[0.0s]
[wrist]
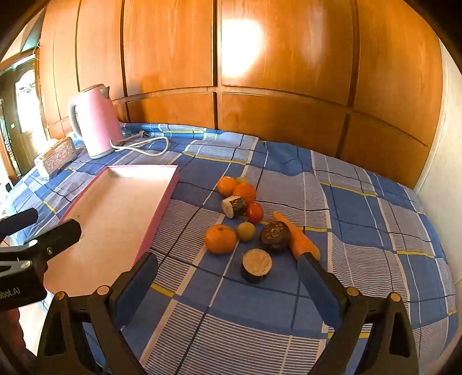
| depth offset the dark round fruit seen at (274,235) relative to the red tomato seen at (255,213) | -41 mm. |
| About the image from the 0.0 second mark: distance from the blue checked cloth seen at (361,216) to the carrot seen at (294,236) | 182 mm. |
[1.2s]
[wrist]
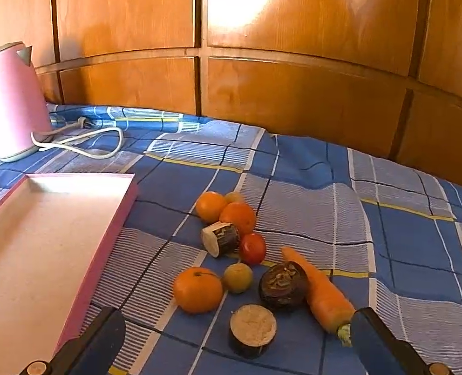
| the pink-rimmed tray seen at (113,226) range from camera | 277 mm. |
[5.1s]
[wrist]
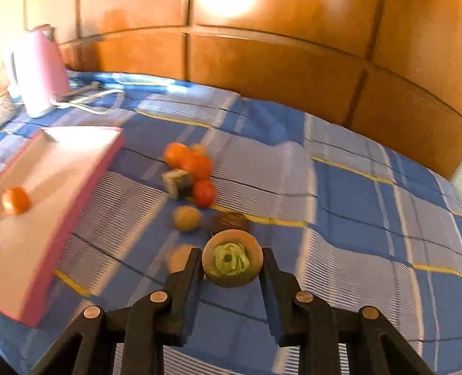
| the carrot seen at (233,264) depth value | 99 mm. |
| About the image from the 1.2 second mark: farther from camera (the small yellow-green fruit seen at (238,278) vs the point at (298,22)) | The point at (298,22). |
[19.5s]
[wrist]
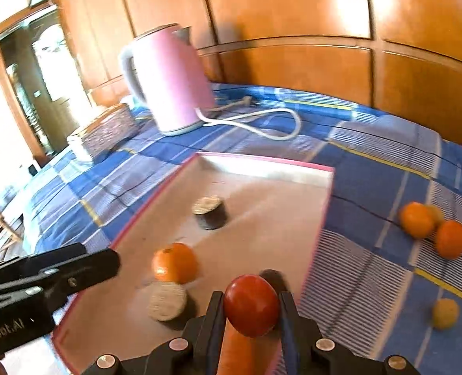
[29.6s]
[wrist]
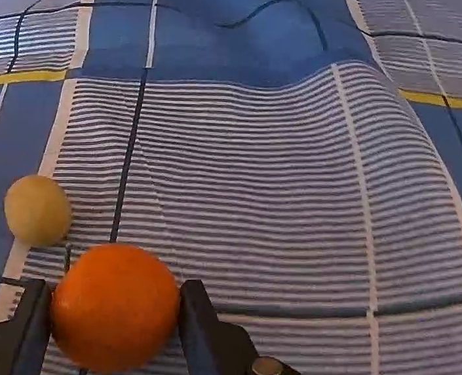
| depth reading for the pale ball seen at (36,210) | 129 mm. |
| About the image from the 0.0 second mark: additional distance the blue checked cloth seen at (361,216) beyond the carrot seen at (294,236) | 53 mm. |
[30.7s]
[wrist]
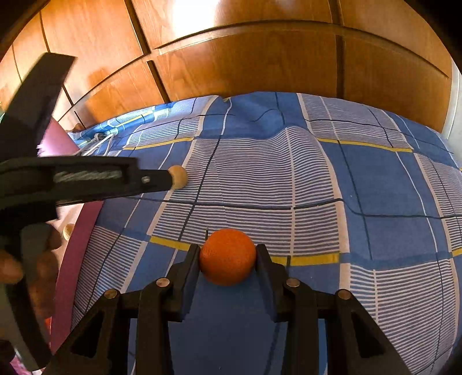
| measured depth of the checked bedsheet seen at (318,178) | 143 mm. |
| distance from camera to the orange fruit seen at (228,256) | 99 mm. |
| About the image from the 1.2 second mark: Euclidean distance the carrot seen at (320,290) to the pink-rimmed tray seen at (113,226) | 210 mm. |
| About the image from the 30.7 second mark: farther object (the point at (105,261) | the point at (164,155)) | The point at (164,155). |
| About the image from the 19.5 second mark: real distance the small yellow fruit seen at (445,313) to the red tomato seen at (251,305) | 162 mm. |
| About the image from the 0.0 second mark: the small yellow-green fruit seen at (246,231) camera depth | 238 mm. |
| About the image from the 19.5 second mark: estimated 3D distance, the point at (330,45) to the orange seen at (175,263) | 459 mm. |
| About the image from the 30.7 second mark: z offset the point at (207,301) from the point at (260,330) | 21 mm. |
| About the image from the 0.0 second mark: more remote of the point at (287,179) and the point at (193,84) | The point at (193,84). |
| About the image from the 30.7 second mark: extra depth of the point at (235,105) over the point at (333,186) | 143 mm. |
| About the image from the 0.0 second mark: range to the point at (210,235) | 217 mm. |
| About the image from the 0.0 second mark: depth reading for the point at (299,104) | 407 mm. |
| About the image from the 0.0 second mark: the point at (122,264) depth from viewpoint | 199 mm. |
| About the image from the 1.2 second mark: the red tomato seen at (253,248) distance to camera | 267 mm. |
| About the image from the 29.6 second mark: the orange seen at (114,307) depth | 96 mm. |
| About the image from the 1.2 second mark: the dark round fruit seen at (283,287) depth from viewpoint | 222 mm. |
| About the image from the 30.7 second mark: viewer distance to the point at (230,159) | 203 mm. |
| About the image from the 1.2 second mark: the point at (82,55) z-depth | 550 mm. |
